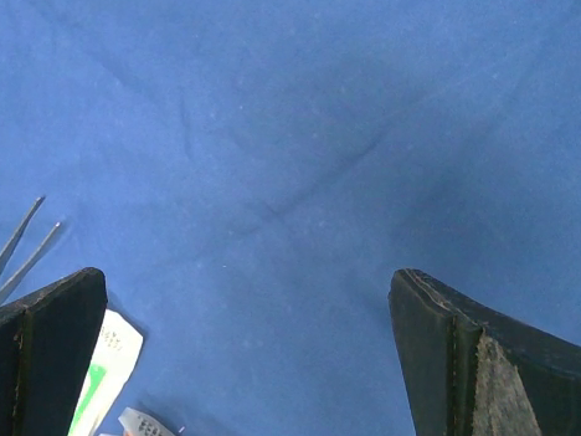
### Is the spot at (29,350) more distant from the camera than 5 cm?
Yep.

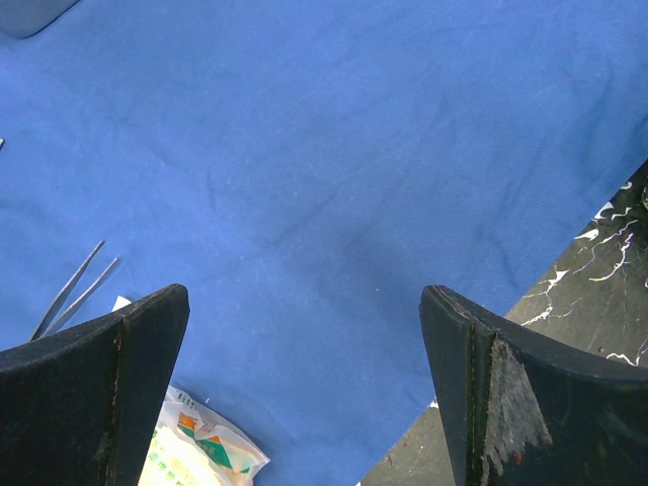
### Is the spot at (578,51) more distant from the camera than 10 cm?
Yep.

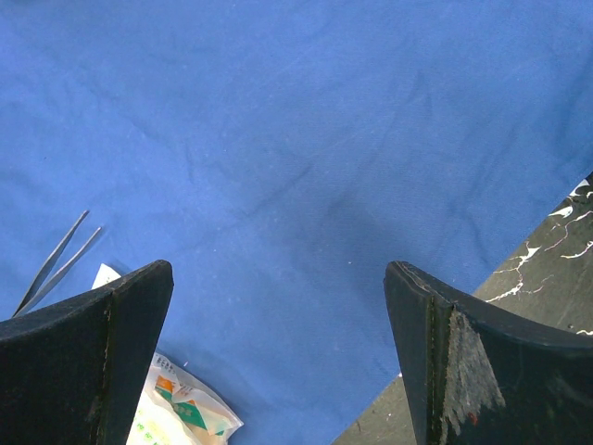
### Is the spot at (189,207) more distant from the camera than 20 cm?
Yep.

